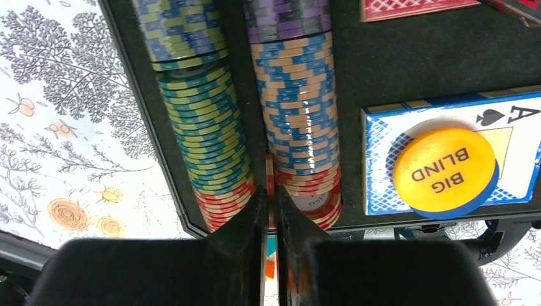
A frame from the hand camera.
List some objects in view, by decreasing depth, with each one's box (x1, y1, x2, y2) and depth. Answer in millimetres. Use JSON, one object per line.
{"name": "yellow dealer button", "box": [394, 128, 499, 219], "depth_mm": 139}
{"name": "blue playing card box", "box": [361, 85, 541, 215], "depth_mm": 133}
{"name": "green poker chip", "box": [157, 61, 230, 91], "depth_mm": 130}
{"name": "green poker chip", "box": [152, 48, 228, 71], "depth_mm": 125}
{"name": "purple poker chip", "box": [248, 15, 330, 36], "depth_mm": 116}
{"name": "purple poker chip", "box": [249, 22, 332, 43], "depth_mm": 115}

